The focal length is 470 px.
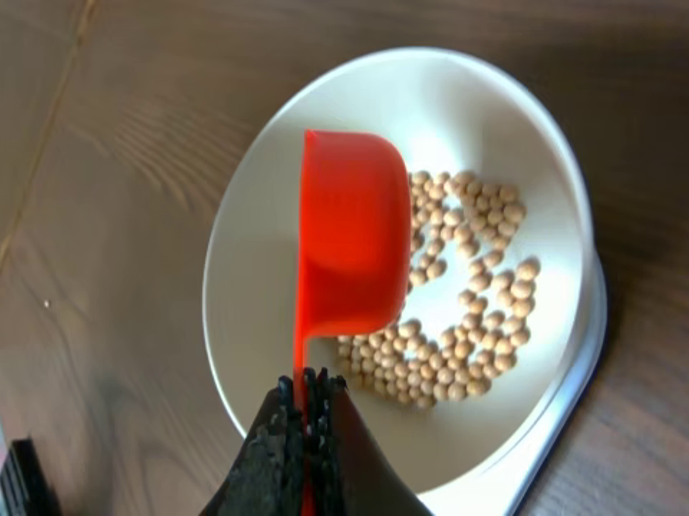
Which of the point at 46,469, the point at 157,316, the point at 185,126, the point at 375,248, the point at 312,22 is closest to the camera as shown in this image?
the point at 375,248

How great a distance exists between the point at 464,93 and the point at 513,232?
62 mm

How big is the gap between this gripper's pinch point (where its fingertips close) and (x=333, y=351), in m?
0.147

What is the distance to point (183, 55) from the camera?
495 millimetres

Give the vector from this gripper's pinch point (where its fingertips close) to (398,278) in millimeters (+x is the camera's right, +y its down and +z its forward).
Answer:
(23, -30, 15)

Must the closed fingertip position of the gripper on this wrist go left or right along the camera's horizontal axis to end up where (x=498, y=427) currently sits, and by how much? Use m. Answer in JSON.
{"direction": "right", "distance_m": 0.059}

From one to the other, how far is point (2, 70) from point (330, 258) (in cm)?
84.8

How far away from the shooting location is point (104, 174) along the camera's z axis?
571mm

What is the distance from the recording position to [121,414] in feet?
1.447

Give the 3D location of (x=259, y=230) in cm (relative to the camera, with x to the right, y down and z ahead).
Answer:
(-4.5, -1.5, 24.0)

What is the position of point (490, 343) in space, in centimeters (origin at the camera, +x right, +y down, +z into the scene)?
(5.8, 3.5, 19.6)

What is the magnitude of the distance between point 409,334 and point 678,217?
0.120 metres

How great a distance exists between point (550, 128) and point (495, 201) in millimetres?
71

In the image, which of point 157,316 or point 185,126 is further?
point 185,126

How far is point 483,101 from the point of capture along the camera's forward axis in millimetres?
168

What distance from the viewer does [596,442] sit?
0.208m

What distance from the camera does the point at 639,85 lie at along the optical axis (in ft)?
0.735

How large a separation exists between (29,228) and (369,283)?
81.5cm

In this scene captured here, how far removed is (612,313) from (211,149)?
0.344 metres

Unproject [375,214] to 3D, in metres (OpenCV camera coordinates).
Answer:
(0.007, -0.010, 0.106)

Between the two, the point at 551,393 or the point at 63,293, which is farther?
the point at 63,293

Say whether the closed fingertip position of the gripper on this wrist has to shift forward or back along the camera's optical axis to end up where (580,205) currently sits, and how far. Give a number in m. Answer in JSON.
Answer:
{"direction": "forward", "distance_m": 0.033}

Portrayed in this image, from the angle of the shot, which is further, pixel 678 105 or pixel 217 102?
pixel 217 102

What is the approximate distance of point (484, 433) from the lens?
0.542ft

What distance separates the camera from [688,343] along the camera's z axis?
197 mm

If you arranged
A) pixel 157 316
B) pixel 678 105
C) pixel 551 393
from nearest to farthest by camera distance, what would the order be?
pixel 551 393 < pixel 678 105 < pixel 157 316

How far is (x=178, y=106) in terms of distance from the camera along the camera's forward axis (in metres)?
0.481
